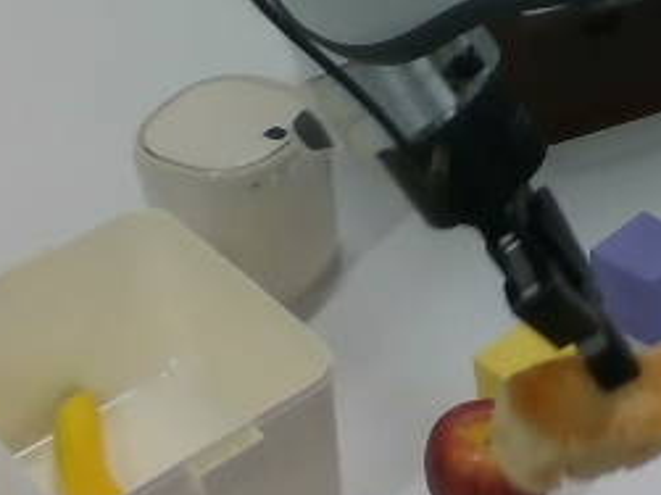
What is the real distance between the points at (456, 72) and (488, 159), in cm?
4.7
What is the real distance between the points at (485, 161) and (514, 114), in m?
0.030
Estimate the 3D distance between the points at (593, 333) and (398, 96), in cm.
16.9
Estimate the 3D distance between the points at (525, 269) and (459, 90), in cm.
9.3
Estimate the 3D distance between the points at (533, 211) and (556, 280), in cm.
5.6
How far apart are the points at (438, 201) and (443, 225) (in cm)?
1.5
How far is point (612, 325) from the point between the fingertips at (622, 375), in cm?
3.1
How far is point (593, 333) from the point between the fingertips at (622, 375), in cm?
4.0
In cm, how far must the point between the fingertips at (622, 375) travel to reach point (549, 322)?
8.4
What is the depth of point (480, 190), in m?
0.777
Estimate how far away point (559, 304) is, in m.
0.775
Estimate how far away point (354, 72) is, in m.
0.755
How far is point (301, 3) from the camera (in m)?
0.639
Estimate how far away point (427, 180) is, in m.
0.780
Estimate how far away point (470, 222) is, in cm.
78.4
